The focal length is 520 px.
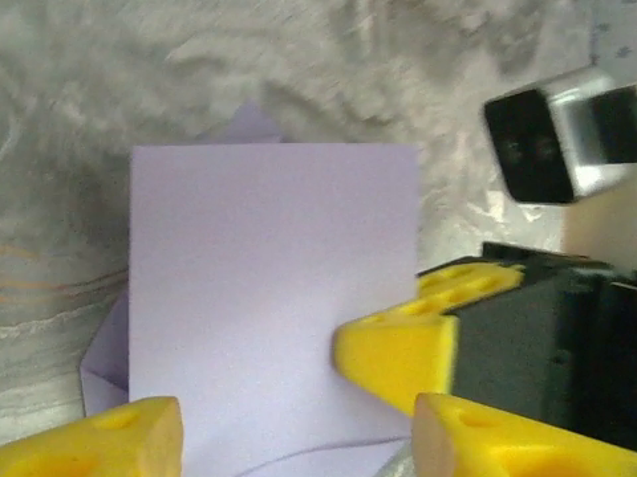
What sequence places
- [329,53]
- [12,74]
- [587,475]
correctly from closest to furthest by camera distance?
[587,475]
[12,74]
[329,53]

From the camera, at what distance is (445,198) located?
292 mm

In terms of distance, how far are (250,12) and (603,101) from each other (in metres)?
0.114

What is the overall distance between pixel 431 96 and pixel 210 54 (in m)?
0.144

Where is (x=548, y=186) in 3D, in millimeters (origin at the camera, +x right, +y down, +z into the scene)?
(80, -18, 184)

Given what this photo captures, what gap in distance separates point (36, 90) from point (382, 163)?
0.326 ft

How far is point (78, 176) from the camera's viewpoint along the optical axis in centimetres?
12.8

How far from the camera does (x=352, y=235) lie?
6.39 inches

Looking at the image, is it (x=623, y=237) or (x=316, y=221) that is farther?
(x=623, y=237)

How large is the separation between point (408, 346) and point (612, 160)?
3.43 inches

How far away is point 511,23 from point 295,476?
30.5 cm

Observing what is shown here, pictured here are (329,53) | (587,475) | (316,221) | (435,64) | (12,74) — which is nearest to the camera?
(587,475)

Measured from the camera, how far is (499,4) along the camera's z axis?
32.2 centimetres

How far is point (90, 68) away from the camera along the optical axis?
0.127 metres

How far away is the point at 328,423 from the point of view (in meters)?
0.171

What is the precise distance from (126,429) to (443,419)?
0.047 meters

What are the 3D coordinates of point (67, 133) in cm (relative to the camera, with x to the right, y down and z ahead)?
(-6.2, -2.6, 12.5)

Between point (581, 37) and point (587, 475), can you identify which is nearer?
point (587, 475)

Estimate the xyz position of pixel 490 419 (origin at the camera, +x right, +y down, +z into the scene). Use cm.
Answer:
(2.6, 2.7, 8.0)

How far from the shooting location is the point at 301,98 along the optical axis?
0.191 meters

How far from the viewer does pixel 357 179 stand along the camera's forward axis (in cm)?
16.0

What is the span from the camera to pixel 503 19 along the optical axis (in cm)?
32.8

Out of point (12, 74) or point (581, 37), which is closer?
point (12, 74)
